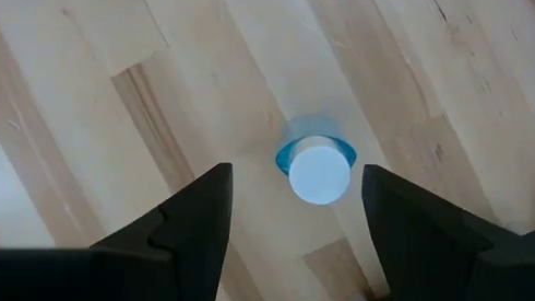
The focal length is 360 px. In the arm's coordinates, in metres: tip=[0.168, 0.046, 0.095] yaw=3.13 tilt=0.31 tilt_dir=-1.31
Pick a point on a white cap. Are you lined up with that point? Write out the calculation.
White cap: at (319, 173)
Where the gripper would land: (297, 163)
Offset right in the image ≈ 0.008 m
Offset up in the image ≈ -0.003 m
Image right, in the arm's axes = (cos(yaw), sin(yaw)) = (cos(3.13), sin(3.13)) = (-1.000, 0.012)
Image up, in the arm's axes = (-sin(yaw), cos(yaw)) = (-0.012, -1.000)
Move = offset right × image right + offset up × image up = 0.008 × (-1.000, 0.012) + (-0.003) × (-0.012, -1.000) = (-0.008, 0.003) m
New position = tip + move = (0.168, 0.046) + (-0.008, 0.003) = (0.160, 0.049) m
Distance to move = √((-0.008)² + 0.003²) = 0.009 m
Lined up (within 0.02 m)? 0.009 < 0.02, so yes
